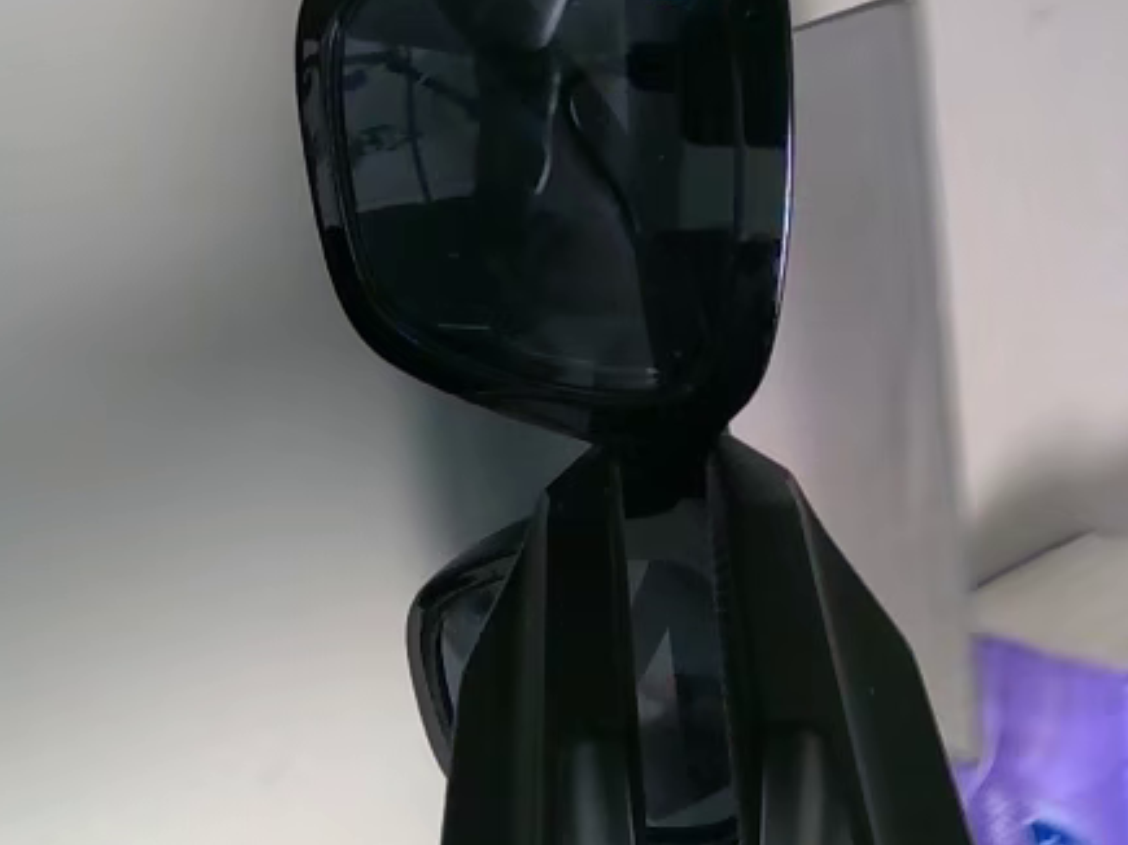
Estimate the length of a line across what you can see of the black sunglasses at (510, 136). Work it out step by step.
Physical size ≈ 6.0 cm
Edges: (304, 155), (792, 112)
Size in pixels = √((792 − 304)² + (155 − 112)²) = 490 px
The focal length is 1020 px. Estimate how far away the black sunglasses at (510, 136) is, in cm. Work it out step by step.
Depth = focal length × physical size / size in pixels = 1020 × 6.0 / 490 = 12.5 cm
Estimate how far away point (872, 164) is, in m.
0.231
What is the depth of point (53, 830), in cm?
15.9
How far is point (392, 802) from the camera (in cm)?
19.5
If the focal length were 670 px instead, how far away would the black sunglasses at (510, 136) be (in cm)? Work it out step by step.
Depth = focal length × physical size / size in pixels = 670 × 6.0 / 490 = 8.2 cm
